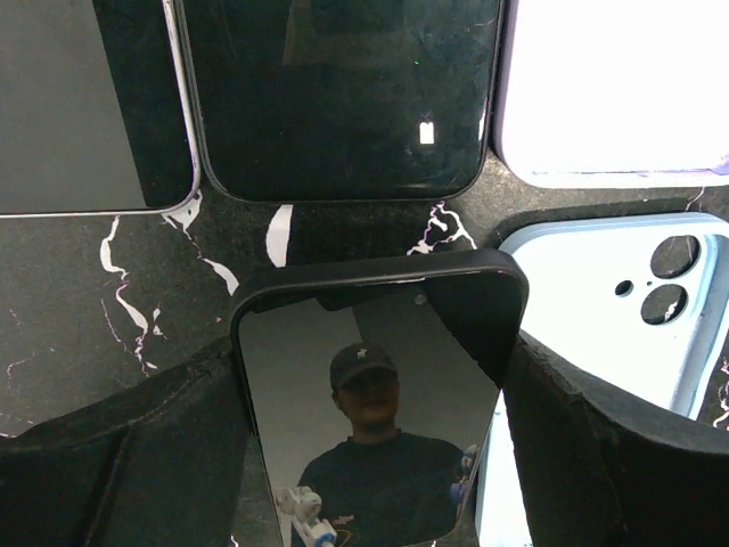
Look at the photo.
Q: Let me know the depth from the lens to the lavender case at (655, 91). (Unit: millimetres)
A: 121 millimetres.
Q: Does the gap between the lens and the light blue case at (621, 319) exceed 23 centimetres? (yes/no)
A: No.
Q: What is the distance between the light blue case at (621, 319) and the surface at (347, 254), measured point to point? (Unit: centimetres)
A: 9.3 centimetres.
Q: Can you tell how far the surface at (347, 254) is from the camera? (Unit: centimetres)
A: 14.4 centimetres.
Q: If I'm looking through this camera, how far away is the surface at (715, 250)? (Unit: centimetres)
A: 14.6 centimetres.
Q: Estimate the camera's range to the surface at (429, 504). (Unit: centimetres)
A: 15.4 centimetres.
